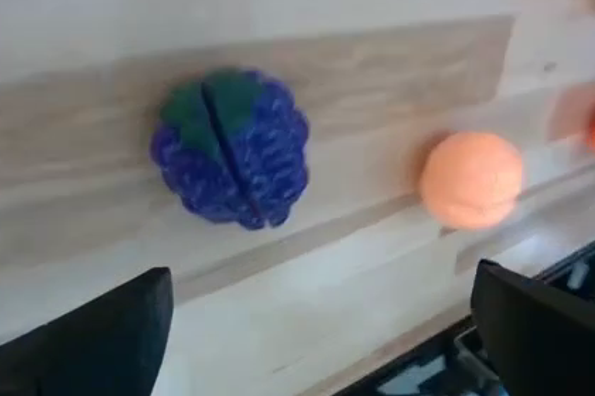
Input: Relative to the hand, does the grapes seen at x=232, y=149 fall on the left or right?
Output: left
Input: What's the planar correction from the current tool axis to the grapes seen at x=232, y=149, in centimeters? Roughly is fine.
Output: left by 2 and up by 3
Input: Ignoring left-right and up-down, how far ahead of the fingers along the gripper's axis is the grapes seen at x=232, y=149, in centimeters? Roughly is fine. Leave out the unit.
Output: 3
